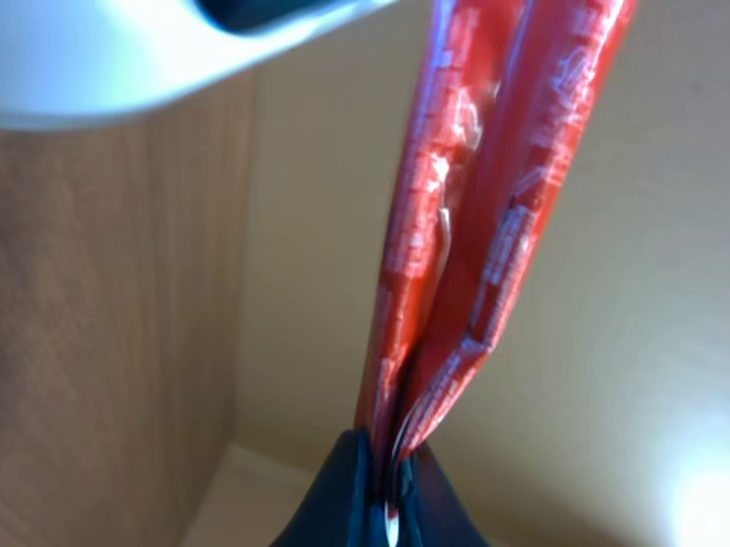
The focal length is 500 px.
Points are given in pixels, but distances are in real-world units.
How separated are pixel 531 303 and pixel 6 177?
0.30 meters

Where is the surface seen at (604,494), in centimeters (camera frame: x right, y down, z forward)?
(24.2, 22.3, 48.6)

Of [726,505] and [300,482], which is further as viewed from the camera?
[300,482]

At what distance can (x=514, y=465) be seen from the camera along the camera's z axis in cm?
49.9

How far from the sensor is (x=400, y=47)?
0.792 ft

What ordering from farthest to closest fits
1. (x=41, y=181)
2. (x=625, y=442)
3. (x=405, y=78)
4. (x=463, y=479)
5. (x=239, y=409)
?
1. (x=239, y=409)
2. (x=463, y=479)
3. (x=625, y=442)
4. (x=405, y=78)
5. (x=41, y=181)

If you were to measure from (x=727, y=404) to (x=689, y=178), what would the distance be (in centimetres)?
20.2

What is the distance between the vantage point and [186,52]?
0.210 ft

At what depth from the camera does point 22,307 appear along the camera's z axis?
160 millimetres

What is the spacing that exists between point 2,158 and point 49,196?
25mm

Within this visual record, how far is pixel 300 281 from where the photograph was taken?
0.41m

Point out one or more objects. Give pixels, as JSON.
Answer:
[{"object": "thin red crinkled plastic packet", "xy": [467, 228]}]

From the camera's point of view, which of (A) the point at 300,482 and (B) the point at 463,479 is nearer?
(B) the point at 463,479

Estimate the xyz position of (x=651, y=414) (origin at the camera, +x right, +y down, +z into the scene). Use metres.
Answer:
(0.228, 0.112, 0.380)

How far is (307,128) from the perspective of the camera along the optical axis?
29.6 centimetres

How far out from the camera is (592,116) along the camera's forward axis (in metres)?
0.24

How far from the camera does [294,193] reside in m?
0.34

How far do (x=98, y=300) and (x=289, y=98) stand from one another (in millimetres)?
152
